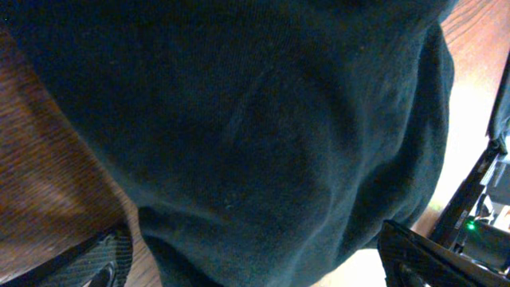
sideways + vertical offset from gripper axis to the dark fabric at (256,108)
A. right by 0.1 centimeters, up by 4.6 centimeters B. right by 0.1 centimeters, down by 4.6 centimeters
=> A.
What's the camera depth reading for the dark fabric at (256,108)?
A. 15.0 centimeters B. 4.4 centimeters C. 8.1 centimeters D. 27.7 centimeters
=> C.
